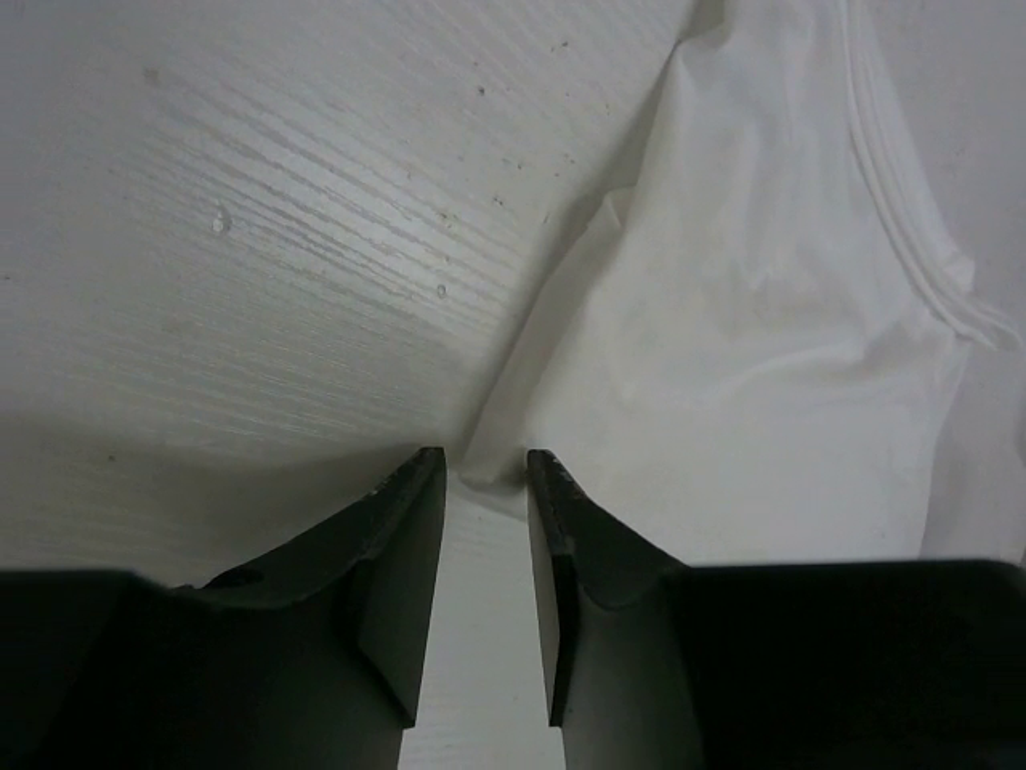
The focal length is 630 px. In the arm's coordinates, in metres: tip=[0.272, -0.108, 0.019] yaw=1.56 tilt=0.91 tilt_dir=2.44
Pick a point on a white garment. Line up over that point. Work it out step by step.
White garment: at (739, 356)
Going straight down, the gripper lands at: (455, 452)
Error right in the image ~ 0.117 m
Error up in the image ~ 0.012 m
Image right, in the arm's axes = (cos(yaw), sin(yaw)) = (cos(1.56), sin(1.56)) = (0.011, 1.000)
Image up, in the arm's axes = (-sin(yaw), cos(yaw)) = (-1.000, 0.011)
Move = error right * image right + error up * image up = 0.117 * (0.011, 1.000) + 0.012 * (-1.000, 0.011) = (-0.011, 0.117) m
New position = tip + move = (0.272, -0.108) + (-0.011, 0.117) = (0.261, 0.009) m
Distance to move = sqrt((-0.011)**2 + 0.117**2) = 0.118 m
Lined up already (within 0.02 m)? 0.118 >= 0.02, so no
